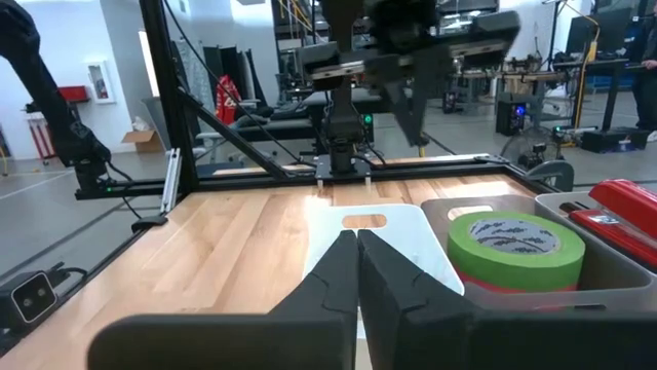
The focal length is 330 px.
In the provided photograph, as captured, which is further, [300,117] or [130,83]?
[130,83]

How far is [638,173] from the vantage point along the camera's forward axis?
9.646 ft

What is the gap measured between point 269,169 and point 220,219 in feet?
0.622

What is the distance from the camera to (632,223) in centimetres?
30.8

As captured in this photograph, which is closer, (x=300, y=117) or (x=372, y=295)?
(x=372, y=295)

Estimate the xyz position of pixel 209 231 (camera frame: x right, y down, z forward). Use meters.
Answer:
(-0.200, 0.076, 0.571)

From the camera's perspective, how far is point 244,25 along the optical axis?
4437 millimetres

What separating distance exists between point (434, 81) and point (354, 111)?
1.392 ft

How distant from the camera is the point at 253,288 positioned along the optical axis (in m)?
0.413

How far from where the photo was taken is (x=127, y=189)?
0.786 meters

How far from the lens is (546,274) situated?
281mm

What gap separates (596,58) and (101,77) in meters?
5.800

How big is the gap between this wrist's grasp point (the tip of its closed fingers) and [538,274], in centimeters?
24.8

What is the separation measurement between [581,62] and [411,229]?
4208 millimetres

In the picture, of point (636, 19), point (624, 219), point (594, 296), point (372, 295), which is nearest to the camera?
point (372, 295)

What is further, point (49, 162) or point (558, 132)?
point (49, 162)

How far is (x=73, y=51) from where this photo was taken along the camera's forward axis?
4071mm

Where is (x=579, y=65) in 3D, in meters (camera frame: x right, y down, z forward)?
(2.633, -1.272, 3.428)

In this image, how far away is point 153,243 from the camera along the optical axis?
0.548 metres

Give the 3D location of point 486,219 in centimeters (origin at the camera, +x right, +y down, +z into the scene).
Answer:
(18.1, 3.6, 37.7)

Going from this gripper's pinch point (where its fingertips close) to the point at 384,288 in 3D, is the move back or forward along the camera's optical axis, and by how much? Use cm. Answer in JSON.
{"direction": "back", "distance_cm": 3.7}

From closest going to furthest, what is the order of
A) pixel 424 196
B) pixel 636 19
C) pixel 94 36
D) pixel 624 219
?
pixel 624 219 → pixel 424 196 → pixel 636 19 → pixel 94 36

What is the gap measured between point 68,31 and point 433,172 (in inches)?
197.70

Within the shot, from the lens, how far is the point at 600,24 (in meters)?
3.427

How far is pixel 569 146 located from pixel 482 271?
434.0 centimetres

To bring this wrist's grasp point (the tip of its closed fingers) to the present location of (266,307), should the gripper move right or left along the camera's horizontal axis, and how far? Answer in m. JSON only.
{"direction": "left", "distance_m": 0.079}

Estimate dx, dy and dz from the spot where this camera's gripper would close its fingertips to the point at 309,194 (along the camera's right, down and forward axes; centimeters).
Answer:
(-4.7, -0.3, 59.7)
